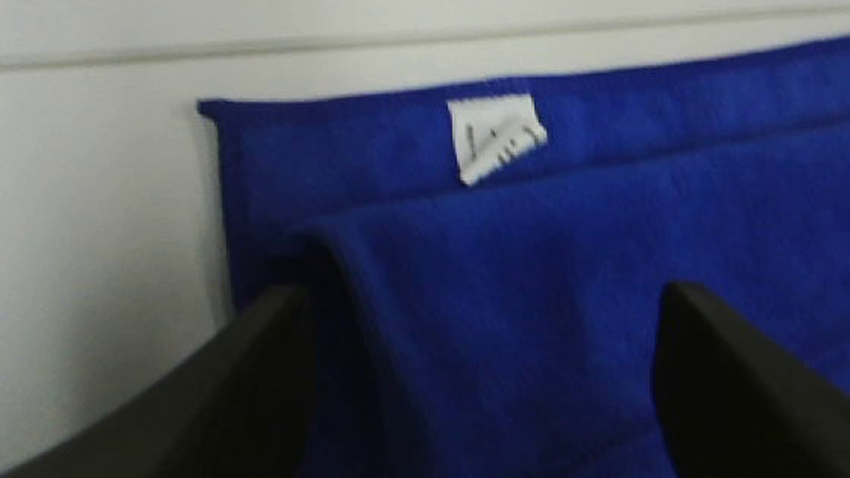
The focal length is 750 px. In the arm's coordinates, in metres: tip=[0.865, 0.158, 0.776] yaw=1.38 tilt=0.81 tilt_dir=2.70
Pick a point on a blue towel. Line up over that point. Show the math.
Blue towel: pixel (794, 178)
Where the gripper would land: (422, 370)
Error right in the picture: about 0.111 m
Error up in the picture: about 0.060 m
Picture right, in the arm's axes = (cos(yaw), sin(yaw)) = (cos(1.38), sin(1.38)) = (0.190, 0.982)
Picture up, in the arm's axes = (-sin(yaw), cos(yaw)) = (-0.982, 0.190)
Move = error right * picture right + error up * picture up = 0.111 * (0.190, 0.982) + 0.060 * (-0.982, 0.190) = (-0.038, 0.120) m
New position = tip + move = (0.865, 0.158) + (-0.038, 0.120) = (0.827, 0.278) m
Distance to move = sqrt((-0.038)^2 + 0.120^2) = 0.126 m
Lined up to begin with (within 0.02 m)? 0.126 >= 0.02, so no
